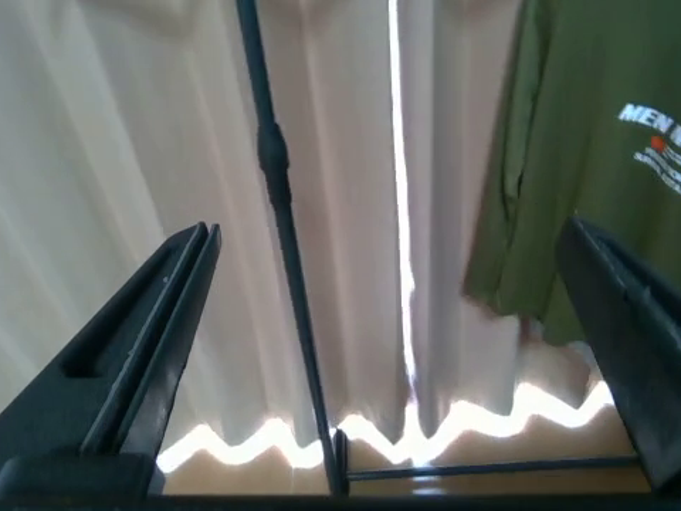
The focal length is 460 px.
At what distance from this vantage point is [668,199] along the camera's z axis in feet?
1.714

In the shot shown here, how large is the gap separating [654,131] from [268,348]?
0.678m

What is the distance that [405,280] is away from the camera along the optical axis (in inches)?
29.06

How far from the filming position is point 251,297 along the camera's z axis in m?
0.781

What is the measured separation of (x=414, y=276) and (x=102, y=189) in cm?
48.4

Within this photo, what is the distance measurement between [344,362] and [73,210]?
52.2 centimetres

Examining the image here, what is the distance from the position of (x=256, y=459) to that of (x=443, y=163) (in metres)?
0.811

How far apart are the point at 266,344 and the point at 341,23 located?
1.828ft

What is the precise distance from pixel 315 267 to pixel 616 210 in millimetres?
436

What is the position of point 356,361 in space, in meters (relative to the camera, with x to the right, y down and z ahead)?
(0.030, 0.200, 0.874)

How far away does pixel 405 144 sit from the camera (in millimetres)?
616

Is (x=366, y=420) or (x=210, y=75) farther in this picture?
(x=366, y=420)

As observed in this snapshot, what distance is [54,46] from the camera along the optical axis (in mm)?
561

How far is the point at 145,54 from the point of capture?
56.4 cm

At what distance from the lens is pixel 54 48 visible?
56.3cm

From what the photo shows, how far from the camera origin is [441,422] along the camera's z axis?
0.995m

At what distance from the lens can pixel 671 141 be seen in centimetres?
49.9

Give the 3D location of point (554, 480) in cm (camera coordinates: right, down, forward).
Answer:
(44.2, 46.7, 94.3)

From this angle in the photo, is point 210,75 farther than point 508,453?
No

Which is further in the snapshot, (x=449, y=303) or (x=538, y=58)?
(x=449, y=303)

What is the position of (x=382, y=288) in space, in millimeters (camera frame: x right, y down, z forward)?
(68, 55, 759)
